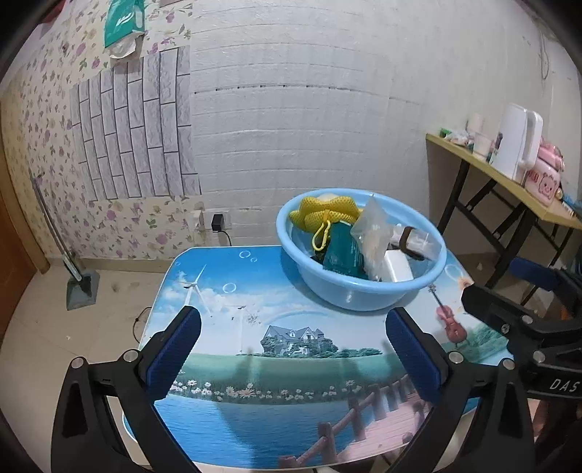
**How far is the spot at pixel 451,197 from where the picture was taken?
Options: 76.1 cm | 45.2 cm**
76.1 cm

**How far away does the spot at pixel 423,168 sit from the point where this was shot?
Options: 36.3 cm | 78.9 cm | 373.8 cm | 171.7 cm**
78.9 cm

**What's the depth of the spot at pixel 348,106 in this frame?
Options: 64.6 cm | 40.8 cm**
64.6 cm

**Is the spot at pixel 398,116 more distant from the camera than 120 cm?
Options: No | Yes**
No

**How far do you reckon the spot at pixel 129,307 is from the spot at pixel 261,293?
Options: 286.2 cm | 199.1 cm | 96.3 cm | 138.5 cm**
96.3 cm

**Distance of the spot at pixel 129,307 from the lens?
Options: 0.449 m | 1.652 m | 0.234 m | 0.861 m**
0.861 m

